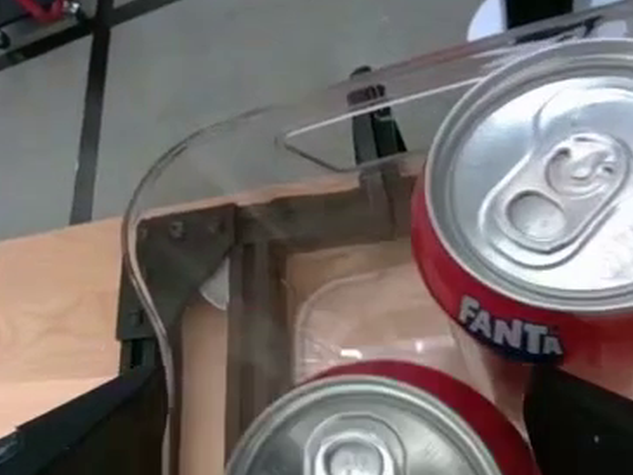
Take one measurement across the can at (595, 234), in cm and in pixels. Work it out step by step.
True size: about 6.1 cm
Edges: (595, 39), (595, 363)
Size in the image = 363 - 39 = 324 px
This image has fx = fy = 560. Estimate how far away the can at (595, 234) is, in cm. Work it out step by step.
Depth = focal length * true size / size in the image = 560 * 6.1 / 324 = 10.5 cm
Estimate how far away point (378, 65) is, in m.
1.24
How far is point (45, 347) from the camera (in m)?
0.30
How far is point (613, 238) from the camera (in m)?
0.10
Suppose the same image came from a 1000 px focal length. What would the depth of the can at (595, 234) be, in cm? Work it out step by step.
Depth = focal length * true size / size in the image = 1000 * 6.1 / 324 = 18.8 cm
